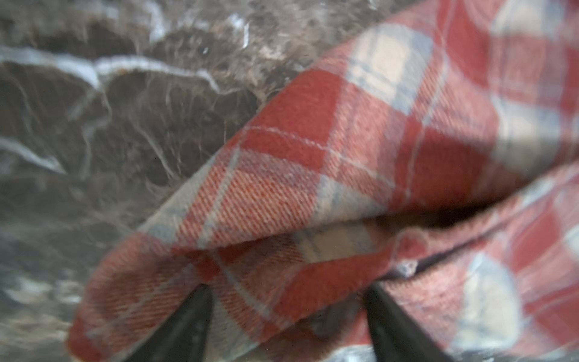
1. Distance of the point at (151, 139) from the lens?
0.110 m
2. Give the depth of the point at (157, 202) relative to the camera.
0.111 m
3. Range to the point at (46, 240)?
0.099 m
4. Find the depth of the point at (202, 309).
0.084 m
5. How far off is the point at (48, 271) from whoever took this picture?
0.099 m
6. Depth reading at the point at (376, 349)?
0.084 m
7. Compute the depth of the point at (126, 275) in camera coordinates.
0.084 m
